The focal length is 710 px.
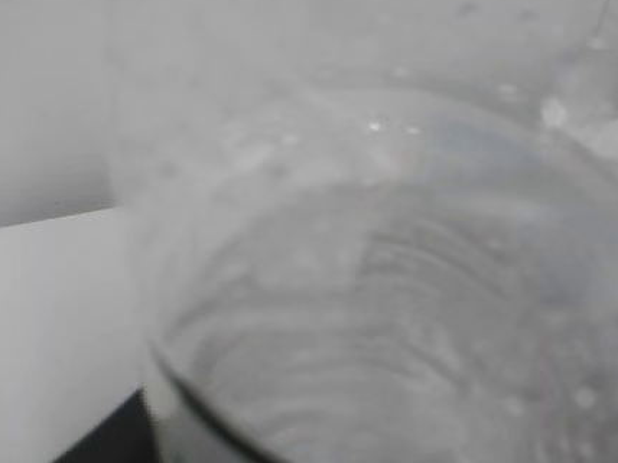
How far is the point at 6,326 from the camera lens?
0.765 feet

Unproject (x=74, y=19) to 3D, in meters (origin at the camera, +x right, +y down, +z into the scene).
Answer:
(-0.085, -0.077, 0.263)

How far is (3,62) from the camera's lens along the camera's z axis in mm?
261

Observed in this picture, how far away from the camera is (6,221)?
0.295 m

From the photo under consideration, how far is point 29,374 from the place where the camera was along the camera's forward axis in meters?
0.217

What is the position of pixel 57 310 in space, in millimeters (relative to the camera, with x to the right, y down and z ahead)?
(-82, 26, 240)

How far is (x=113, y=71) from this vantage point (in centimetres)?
28.3

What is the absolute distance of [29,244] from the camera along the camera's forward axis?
0.887ft

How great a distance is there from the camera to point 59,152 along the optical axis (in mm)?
289

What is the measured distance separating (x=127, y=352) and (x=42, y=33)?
0.120 meters

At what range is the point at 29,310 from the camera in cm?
24.0

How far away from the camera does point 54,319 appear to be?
23.7 centimetres

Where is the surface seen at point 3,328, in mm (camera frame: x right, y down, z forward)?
(-95, 30, 232)
